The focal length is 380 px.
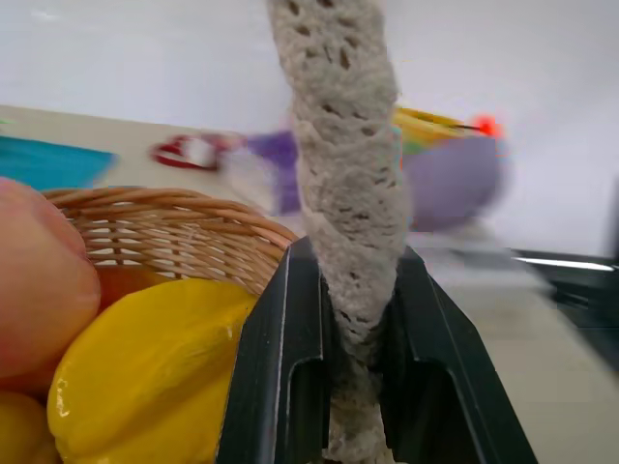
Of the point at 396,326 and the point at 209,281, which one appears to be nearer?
the point at 396,326

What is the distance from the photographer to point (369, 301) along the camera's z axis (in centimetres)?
6.1

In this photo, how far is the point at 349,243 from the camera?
59mm

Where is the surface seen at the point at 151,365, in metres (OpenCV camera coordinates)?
(-0.048, 0.042, 0.120)

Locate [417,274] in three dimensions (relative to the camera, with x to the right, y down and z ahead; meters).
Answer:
(0.020, 0.008, 0.068)

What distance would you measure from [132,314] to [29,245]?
0.041 m

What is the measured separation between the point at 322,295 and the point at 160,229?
0.173m

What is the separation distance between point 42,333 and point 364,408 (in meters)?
0.116

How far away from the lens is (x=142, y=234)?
0.701 feet

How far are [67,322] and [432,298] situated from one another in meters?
0.129

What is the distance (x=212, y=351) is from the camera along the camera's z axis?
0.402ft

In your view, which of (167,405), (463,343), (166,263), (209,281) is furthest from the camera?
(166,263)

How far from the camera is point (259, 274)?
0.195 m

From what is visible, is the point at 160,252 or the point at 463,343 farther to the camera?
the point at 160,252

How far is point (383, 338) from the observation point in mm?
64

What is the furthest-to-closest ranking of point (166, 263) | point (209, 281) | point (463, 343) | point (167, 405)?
point (166, 263)
point (209, 281)
point (167, 405)
point (463, 343)

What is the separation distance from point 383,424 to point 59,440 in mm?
103

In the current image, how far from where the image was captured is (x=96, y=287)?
0.152 meters

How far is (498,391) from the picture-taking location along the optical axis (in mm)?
57

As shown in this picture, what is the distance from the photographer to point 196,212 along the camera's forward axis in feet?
0.671

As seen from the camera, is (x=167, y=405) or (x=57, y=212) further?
(x=57, y=212)

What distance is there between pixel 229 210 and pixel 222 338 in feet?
0.294

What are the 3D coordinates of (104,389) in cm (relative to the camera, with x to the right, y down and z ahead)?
(-6.2, 4.9, 11.6)
